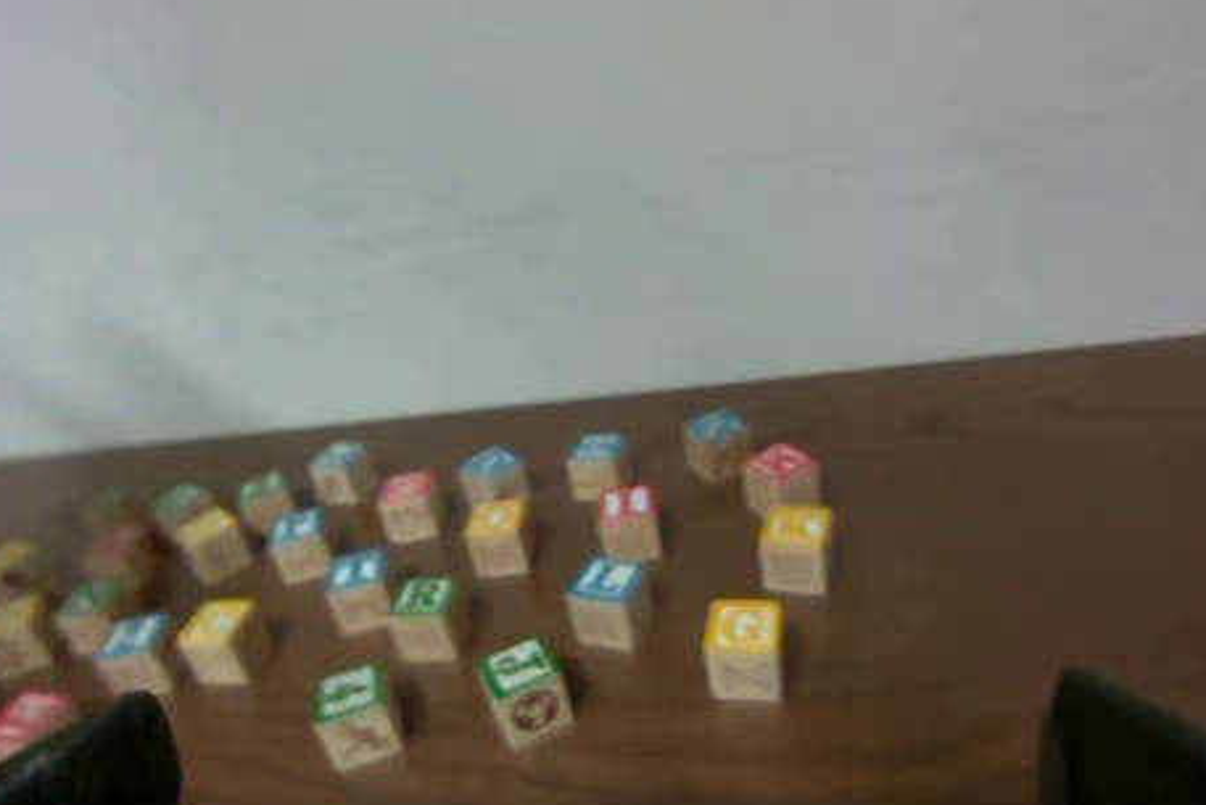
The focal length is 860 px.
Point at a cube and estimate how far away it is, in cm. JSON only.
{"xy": [526, 690], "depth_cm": 35.6}
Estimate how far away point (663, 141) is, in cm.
54.7
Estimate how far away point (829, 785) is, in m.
0.320
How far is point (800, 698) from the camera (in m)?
0.357
